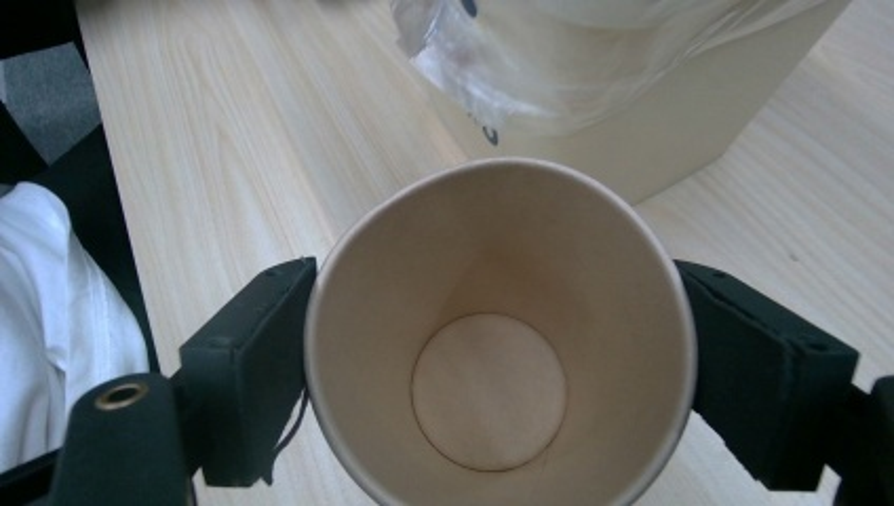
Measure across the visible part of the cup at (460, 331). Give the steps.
Real size ≈ 6.8 cm
Opposite edges: (308, 331), (692, 331)
Size in pixels = 692 − 308 = 384 px
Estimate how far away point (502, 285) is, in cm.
13.8
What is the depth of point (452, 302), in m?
0.145
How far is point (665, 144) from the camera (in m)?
0.200
